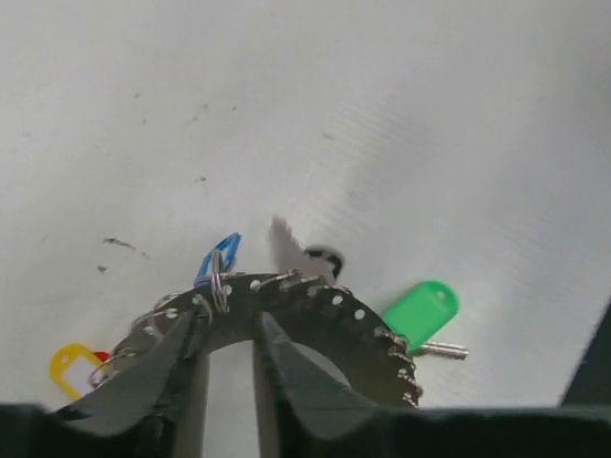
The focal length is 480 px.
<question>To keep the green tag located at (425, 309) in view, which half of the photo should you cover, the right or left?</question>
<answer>left</answer>
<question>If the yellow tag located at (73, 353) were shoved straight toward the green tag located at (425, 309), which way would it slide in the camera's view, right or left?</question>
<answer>right</answer>
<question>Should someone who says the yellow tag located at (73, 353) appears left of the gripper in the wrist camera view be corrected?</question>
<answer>no</answer>
